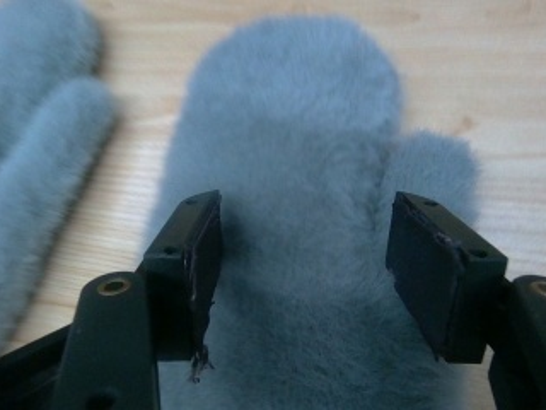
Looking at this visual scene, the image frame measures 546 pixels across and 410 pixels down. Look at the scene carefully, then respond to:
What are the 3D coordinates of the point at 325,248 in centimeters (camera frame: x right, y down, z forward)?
(1.5, 1.2, 10.6)

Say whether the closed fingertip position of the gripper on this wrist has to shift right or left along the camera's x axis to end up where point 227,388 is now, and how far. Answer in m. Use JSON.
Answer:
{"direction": "left", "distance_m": 0.019}

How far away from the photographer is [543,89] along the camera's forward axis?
151 millimetres

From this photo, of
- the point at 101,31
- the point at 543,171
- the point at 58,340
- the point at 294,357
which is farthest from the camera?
the point at 101,31

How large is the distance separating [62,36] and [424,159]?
16.4cm

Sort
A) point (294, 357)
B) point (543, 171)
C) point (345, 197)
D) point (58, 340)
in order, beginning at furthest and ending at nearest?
1. point (543, 171)
2. point (345, 197)
3. point (294, 357)
4. point (58, 340)

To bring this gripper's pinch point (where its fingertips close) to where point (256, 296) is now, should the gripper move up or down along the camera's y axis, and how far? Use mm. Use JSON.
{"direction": "down", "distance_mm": 18}

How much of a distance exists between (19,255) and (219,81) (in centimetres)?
9.7

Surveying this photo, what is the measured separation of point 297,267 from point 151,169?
0.285ft

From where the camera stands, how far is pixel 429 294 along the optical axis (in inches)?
3.09

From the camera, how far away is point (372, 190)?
11.8 cm

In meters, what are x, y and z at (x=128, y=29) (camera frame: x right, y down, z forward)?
(-0.077, -0.094, 0.197)

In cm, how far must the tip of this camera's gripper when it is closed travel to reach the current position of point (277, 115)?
4.1

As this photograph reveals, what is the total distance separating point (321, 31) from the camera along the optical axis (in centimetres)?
13.8

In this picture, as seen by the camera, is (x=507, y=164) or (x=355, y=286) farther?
(x=507, y=164)

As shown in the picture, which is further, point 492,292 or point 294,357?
point 294,357

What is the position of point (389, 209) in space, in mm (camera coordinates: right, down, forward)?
(36, 1, 115)

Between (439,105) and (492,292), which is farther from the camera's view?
(439,105)

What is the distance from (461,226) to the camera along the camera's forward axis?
0.265ft

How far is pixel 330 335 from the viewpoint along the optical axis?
9.1 cm

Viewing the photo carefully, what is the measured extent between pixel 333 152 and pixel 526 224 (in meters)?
0.073

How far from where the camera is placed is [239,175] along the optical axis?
126mm

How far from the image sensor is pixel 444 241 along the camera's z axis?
76 mm

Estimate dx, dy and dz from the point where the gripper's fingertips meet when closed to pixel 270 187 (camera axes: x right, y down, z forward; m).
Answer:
(-0.008, -0.012, 0.007)

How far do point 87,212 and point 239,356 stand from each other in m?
0.098

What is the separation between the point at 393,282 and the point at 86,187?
130 mm

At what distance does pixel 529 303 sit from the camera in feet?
0.202
